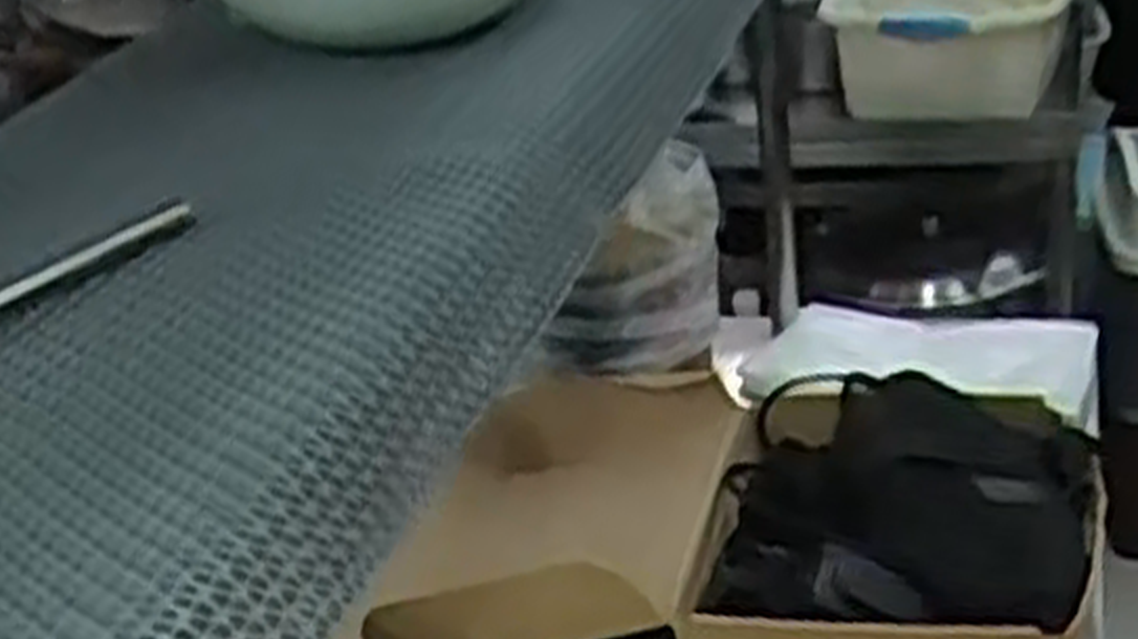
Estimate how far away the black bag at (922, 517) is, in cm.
100.9
